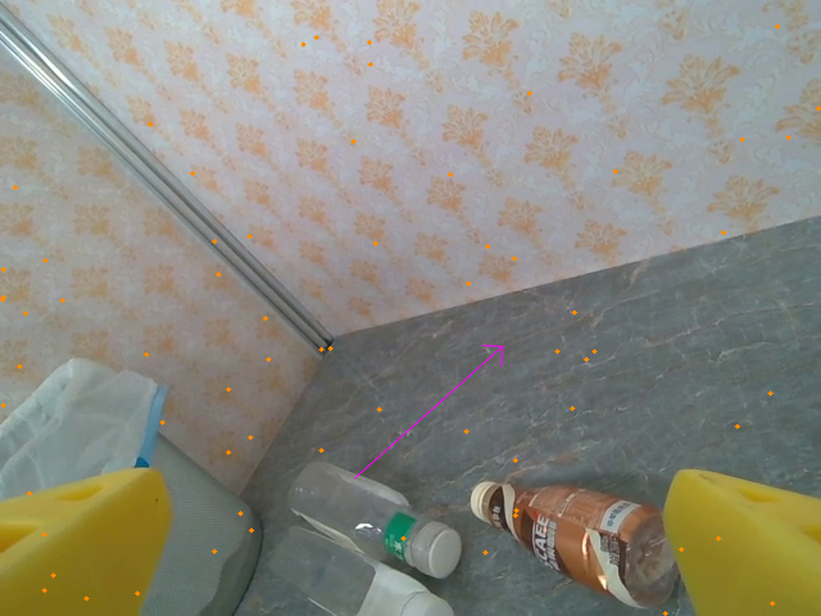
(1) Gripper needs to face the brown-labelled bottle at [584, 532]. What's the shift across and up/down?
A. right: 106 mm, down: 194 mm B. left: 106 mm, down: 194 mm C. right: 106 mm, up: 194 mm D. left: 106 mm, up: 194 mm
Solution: A
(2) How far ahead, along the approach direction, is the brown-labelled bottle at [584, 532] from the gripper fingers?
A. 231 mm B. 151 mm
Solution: B
